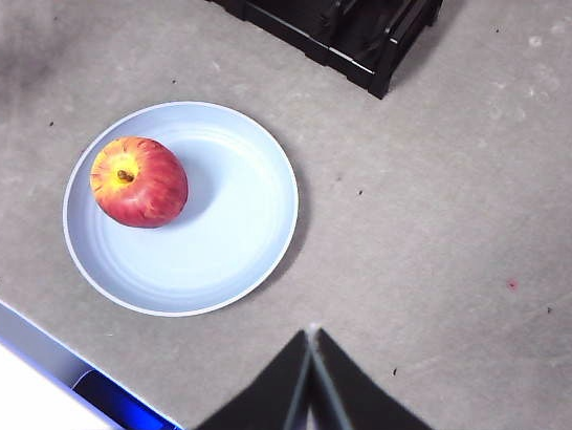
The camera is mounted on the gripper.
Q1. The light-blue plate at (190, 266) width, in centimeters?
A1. 19 cm, roughly.

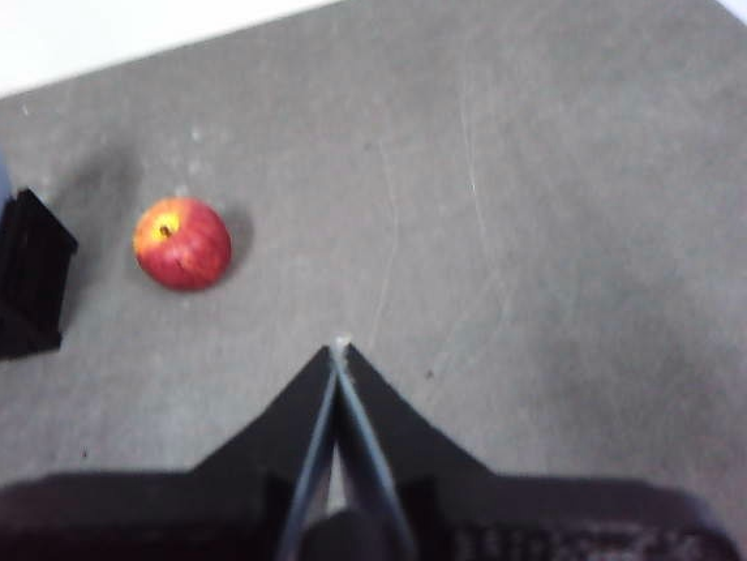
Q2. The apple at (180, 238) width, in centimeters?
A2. 7 cm, roughly.

